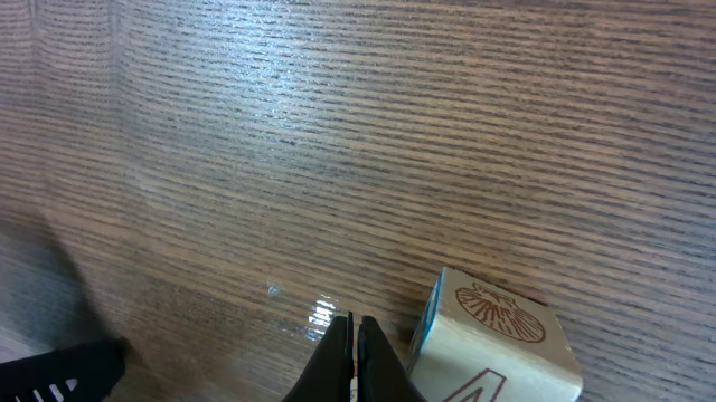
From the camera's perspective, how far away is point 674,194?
8.2 cm

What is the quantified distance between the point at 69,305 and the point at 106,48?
0.111 metres

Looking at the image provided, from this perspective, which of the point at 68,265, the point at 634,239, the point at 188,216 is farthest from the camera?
the point at 68,265

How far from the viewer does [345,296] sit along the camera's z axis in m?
0.114

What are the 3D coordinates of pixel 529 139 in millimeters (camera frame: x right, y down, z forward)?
(43, -15, 88)

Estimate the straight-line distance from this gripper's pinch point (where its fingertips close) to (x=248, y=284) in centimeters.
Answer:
4.6

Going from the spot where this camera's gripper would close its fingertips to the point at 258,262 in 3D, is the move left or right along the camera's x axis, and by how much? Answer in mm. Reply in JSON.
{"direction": "left", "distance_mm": 32}

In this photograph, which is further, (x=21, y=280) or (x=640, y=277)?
(x=21, y=280)

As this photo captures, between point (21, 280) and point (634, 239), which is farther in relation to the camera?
point (21, 280)

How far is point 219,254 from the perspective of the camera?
124mm

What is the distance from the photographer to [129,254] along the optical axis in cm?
13.7

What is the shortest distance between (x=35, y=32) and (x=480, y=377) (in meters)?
0.176

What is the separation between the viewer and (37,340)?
6.63 inches

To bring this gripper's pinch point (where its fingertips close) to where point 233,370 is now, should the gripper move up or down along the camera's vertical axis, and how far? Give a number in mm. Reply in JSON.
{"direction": "down", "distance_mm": 29}

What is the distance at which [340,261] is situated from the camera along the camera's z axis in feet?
0.365

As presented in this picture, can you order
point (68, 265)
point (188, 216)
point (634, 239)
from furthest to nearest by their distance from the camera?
point (68, 265) → point (188, 216) → point (634, 239)

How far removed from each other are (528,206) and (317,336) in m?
0.077

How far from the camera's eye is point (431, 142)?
0.095 metres

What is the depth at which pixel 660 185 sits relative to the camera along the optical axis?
0.082 m

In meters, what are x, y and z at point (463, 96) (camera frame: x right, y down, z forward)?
(0.027, -0.026, 0.090)

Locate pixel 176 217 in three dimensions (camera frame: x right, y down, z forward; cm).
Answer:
(-6.2, 0.6, 12.6)

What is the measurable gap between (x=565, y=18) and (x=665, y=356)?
8.6 centimetres

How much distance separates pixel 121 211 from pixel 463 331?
12.6 cm

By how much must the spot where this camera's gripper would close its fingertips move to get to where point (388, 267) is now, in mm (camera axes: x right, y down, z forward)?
(10, -15, 12)

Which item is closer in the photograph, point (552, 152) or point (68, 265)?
point (552, 152)

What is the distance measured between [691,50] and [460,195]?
0.184 ft

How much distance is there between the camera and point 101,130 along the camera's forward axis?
5.03 inches
